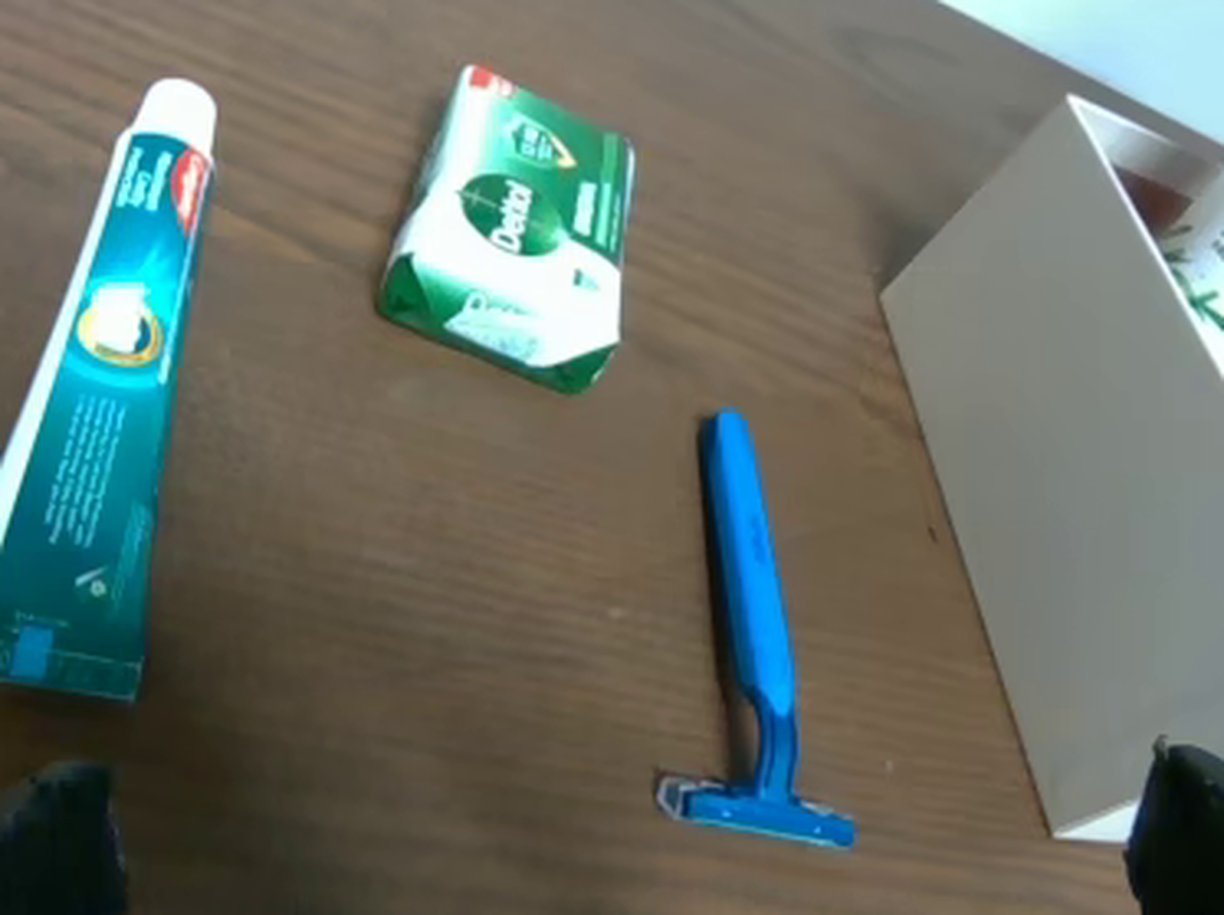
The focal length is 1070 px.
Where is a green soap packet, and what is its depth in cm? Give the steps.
Position in the image: (506, 280)
Edge pixels: (418, 187), (622, 270)
Apparent size = sqrt((622 - 418)^2 + (270 - 187)^2) = 220 px
Real size: about 5.5 cm
Distance from the camera = focal length * real size / apparent size = 1070 * 5.5 / 220 = 26.8 cm
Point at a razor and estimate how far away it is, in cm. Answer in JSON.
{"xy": [753, 808], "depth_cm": 21.7}
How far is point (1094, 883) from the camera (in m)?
0.26
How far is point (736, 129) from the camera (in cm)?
40.5
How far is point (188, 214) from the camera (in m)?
0.23
